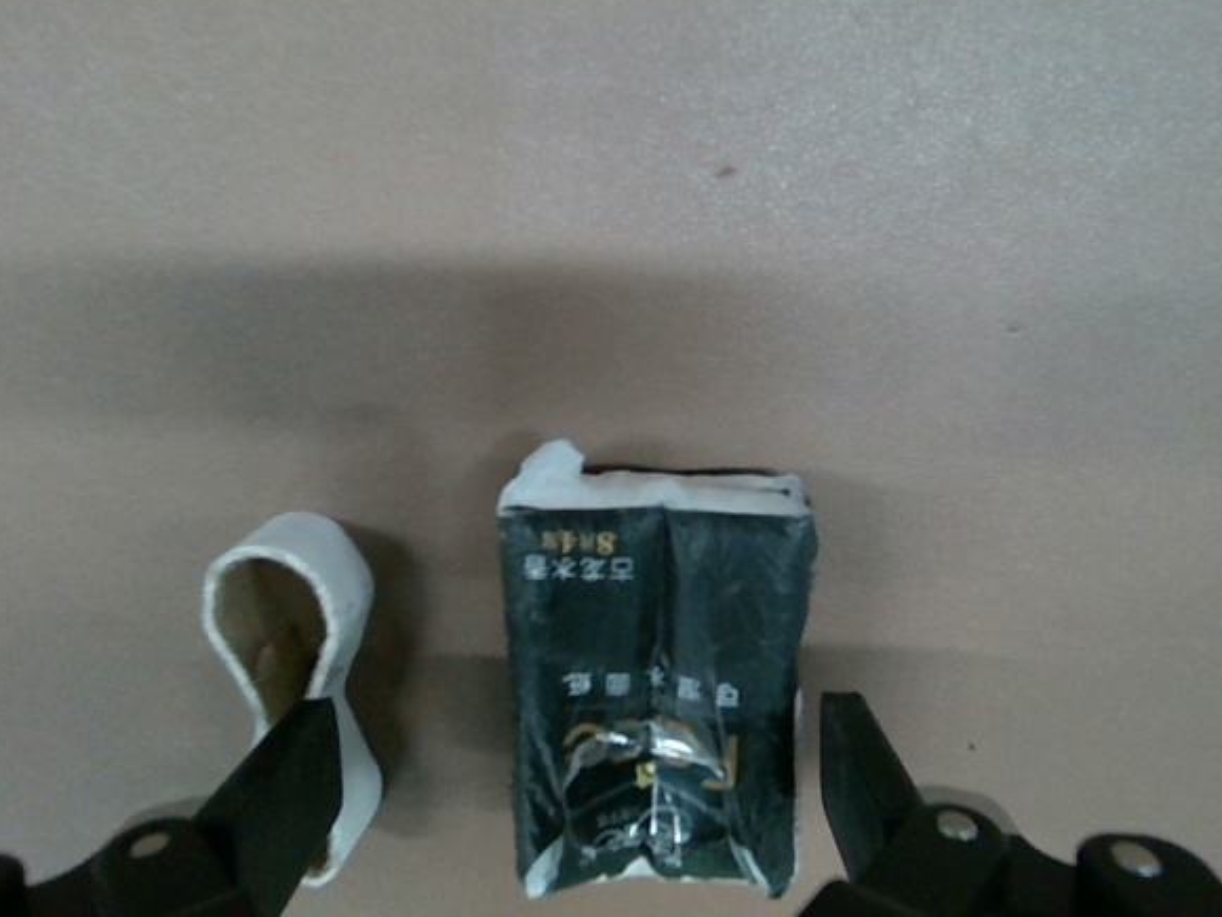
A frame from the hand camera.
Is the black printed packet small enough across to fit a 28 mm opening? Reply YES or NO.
NO
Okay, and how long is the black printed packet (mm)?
~68 mm
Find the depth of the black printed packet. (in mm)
~129 mm
